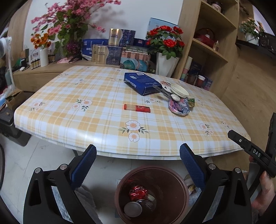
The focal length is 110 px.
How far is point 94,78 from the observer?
47.6 cm

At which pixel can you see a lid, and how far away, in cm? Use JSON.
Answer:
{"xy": [179, 89], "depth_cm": 41.9}

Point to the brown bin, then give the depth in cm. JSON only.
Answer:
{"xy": [179, 188], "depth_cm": 31.5}

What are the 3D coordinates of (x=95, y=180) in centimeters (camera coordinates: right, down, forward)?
(-26.4, 41.2, 53.4)

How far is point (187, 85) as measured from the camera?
70.9 cm

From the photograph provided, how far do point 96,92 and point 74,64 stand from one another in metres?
0.66

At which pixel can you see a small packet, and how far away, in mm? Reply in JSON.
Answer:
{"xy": [137, 108], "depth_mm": 343}

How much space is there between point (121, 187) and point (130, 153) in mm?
147

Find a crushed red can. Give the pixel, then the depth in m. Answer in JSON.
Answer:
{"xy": [138, 192], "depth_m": 0.431}

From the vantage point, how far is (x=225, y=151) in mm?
283

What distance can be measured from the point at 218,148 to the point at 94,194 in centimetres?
67.2

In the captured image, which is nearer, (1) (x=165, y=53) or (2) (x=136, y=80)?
(2) (x=136, y=80)

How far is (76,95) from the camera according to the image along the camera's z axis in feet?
1.11

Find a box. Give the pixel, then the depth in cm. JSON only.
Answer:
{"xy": [141, 83], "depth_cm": 42.1}

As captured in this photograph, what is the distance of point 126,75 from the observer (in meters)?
0.46

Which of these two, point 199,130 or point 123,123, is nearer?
point 123,123

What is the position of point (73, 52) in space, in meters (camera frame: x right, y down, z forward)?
(-0.631, -0.604, 0.773)

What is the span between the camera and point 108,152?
0.23 m

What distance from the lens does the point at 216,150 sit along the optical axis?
0.28 m

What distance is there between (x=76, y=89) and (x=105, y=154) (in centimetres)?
29.6

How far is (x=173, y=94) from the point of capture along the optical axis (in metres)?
0.39
